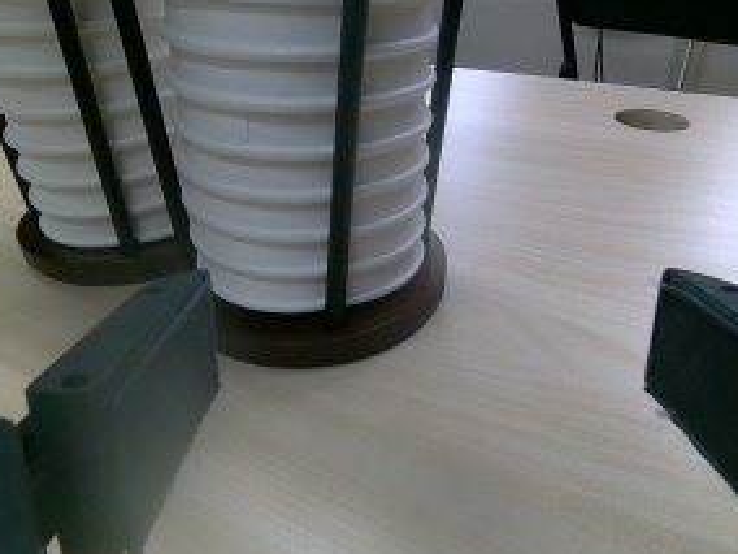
Between point (x=388, y=37) and point (x=676, y=396), how far is it?
(A) 11.6 cm
(B) 7.1 cm
=> A
whether point (x=458, y=292) is farther from the viewer than point (x=193, y=14)
(A) No
(B) Yes
=> B
At what distance from the camera does point (x=591, y=149) appear?
(A) 23.7 cm
(B) 34.7 cm
(C) 50.8 cm
(D) 16.2 cm
=> B
Which is closer to the camera if you compare point (x=676, y=396) and point (x=344, y=97)?
(A) point (x=676, y=396)
(B) point (x=344, y=97)
=> A
How far apart are point (x=591, y=149) and point (x=193, y=14) in real space, point to point?
(A) 27.2 cm
(B) 13.7 cm
=> A
